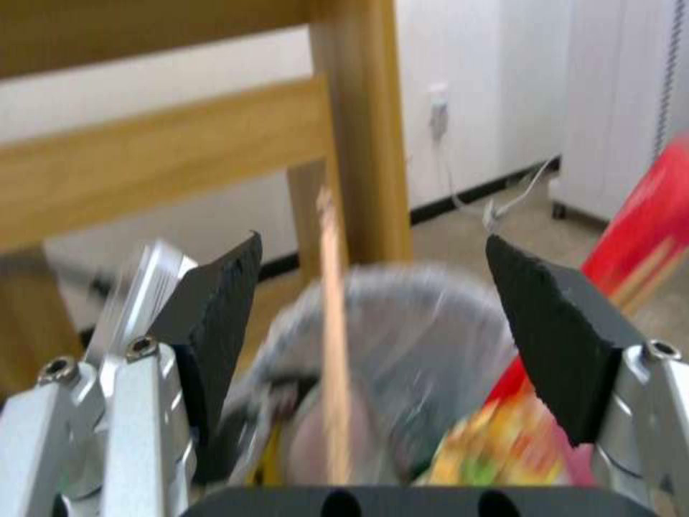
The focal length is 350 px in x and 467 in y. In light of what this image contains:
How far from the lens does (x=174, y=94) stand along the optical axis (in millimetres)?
998

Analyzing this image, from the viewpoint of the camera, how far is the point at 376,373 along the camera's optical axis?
26.2cm

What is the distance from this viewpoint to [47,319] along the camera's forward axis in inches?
33.32

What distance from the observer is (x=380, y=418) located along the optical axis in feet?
0.867

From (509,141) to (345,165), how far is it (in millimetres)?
1048

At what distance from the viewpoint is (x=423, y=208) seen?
1402 millimetres

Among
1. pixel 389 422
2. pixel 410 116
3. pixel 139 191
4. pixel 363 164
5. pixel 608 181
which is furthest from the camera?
pixel 410 116

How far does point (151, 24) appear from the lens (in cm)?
69.9

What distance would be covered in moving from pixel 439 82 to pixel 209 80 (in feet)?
2.668

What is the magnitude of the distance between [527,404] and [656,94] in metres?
1.053

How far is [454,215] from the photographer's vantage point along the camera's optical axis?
1.402 metres

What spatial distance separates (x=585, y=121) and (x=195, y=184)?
1133mm

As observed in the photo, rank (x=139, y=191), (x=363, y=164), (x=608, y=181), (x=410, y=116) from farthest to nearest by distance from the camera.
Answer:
(x=410, y=116)
(x=608, y=181)
(x=363, y=164)
(x=139, y=191)

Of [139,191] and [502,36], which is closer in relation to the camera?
[139,191]

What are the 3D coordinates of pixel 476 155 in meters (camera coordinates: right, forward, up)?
(0.548, 1.437, 0.317)

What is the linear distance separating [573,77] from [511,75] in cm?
37.6

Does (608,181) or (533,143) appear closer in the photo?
(608,181)

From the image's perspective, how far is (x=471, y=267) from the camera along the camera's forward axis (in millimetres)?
1078

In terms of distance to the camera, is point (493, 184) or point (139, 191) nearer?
point (139, 191)

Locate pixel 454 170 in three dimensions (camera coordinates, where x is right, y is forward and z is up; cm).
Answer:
(45.1, 141.6, 26.6)

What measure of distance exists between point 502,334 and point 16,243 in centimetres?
54.6

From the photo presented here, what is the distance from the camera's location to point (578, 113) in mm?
1073

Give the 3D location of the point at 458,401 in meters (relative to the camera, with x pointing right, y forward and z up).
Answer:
(0.082, 0.247, -0.077)
